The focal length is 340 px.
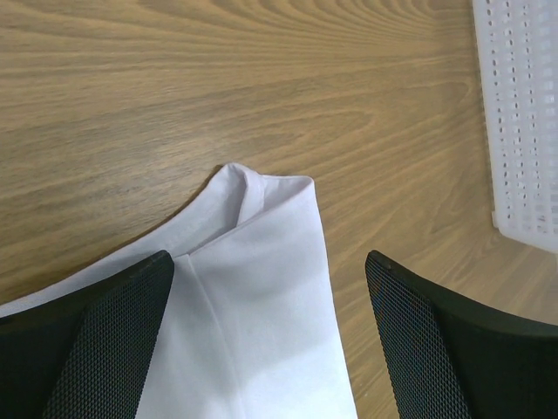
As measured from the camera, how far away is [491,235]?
35.5 centimetres

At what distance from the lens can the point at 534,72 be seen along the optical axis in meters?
0.28

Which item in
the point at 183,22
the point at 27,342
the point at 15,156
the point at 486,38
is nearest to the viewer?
the point at 27,342

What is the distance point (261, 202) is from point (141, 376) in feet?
0.31

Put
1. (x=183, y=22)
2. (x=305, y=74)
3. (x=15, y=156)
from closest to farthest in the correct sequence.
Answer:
(x=15, y=156) → (x=183, y=22) → (x=305, y=74)

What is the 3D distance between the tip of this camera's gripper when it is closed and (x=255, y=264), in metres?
0.04

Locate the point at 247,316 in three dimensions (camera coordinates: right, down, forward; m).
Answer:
(-0.018, 0.054, 0.180)

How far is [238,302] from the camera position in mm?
177

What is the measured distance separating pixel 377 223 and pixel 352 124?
7.2 centimetres

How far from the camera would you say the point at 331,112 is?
210 mm

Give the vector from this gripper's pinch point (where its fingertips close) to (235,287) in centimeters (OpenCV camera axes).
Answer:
(-1.7, 1.9, 2.6)

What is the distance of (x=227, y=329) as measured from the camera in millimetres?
174

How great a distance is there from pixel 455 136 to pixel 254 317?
0.792ft

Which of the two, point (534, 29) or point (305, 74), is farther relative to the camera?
point (534, 29)

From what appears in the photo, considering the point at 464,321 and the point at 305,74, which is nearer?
the point at 464,321

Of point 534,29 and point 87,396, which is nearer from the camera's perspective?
point 87,396

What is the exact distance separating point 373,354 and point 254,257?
0.429ft

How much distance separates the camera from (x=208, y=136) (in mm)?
163

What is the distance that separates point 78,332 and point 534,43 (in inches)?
14.13

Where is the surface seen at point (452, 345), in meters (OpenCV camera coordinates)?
(0.037, 0.028, 0.073)

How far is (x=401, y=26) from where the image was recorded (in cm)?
24.9

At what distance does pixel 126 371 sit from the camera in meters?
0.10

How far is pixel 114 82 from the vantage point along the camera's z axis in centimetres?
13.8

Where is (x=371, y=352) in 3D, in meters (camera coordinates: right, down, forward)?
(0.065, 0.100, 0.245)

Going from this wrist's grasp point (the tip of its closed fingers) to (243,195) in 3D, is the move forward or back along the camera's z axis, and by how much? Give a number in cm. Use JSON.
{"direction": "forward", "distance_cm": 2.4}

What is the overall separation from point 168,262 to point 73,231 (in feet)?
0.12

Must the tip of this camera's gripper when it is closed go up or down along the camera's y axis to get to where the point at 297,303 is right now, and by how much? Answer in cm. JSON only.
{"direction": "down", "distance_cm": 3.4}
